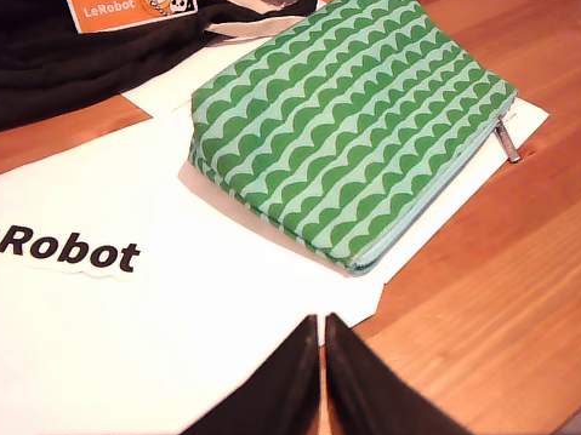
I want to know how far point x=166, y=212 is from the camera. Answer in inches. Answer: 13.3
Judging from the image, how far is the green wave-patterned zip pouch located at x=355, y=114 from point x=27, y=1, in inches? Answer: 11.3
